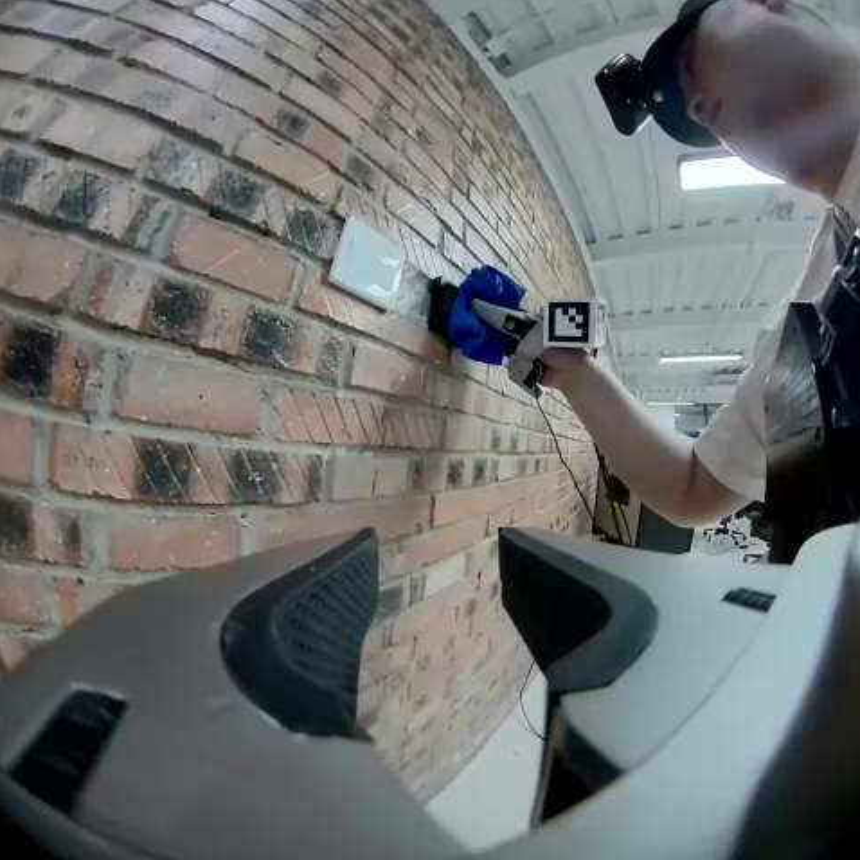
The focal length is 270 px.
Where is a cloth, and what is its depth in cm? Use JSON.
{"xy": [483, 342], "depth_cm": 40.5}
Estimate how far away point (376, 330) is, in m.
0.31
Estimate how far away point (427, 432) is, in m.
0.38
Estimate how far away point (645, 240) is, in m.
1.63
